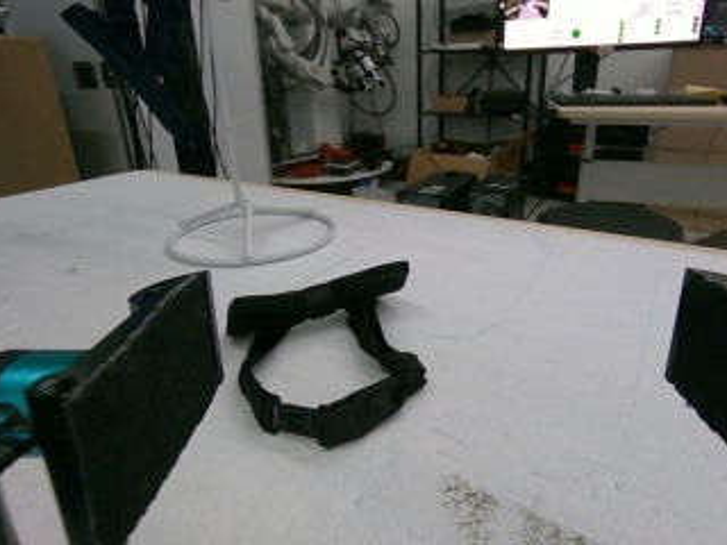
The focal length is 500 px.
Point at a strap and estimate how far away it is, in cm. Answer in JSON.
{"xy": [341, 421], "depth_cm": 18.4}
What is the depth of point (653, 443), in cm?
18.4
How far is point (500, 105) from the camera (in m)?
2.855
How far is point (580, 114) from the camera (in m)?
1.285
